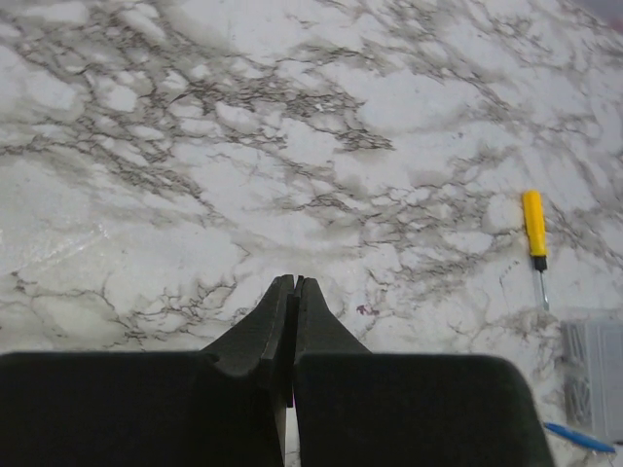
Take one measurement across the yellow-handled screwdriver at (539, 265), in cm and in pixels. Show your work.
Physical size ≈ 14.9 cm
Edge pixels: (531, 191), (545, 310)
Size in pixels = sqrt((545 - 531)^2 + (310 - 191)^2) = 120 px
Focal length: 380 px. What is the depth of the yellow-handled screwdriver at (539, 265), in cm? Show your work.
Depth = focal length * physical size / size in pixels = 380 * 14.9 / 120 = 47.2 cm
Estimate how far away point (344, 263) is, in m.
0.35
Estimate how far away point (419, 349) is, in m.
0.38
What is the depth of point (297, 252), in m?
0.34
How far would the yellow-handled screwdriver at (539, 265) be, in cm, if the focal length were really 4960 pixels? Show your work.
Depth = focal length * physical size / size in pixels = 4960 * 14.9 / 120 = 615.9 cm
